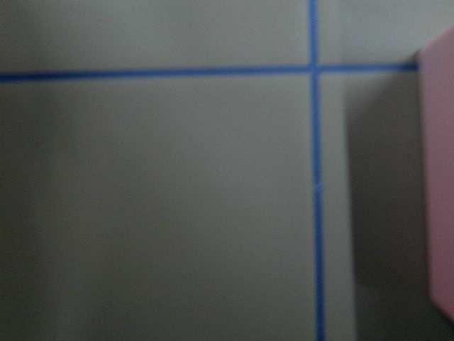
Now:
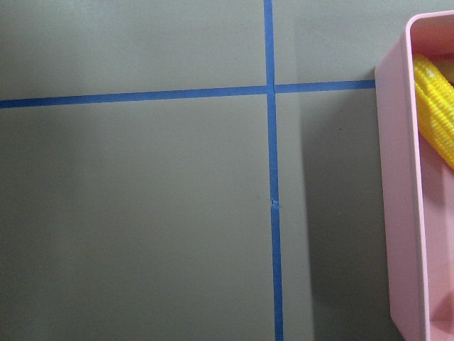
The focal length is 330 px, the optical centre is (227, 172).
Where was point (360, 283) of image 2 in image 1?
[400, 264]
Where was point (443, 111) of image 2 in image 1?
out of view
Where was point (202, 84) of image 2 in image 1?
[243, 64]
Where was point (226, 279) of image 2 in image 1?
[267, 263]
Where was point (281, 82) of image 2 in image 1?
[324, 63]
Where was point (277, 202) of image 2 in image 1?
[319, 185]
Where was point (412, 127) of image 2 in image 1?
out of view
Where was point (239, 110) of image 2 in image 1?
[281, 91]
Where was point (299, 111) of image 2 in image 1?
[342, 93]
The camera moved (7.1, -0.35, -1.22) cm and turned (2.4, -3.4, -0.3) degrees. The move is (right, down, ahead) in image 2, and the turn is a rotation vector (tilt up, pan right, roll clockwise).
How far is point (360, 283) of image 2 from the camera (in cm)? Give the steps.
In image 1: (400, 264)
Lens distortion: small
Corrected for the turn = (400, 264) rotated by (-2.4, 3.4, 0.3) degrees = (428, 284)
Shift in x = 428 - 360 = 68 px
Pixels from centre = 428 - 227 = 201 px
Depth = (focal length * move right - pixels from centre * move ahead) / shift = (330 * 7.1 - 201 * (-1.22)) / 68 = (2343 - (-245.22)) / 68 = 2588.22 / 68 = 38.1 cm
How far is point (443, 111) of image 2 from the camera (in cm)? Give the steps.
In image 1: out of view, so can't triangulate
Depth by eye ~ 32.3 cm
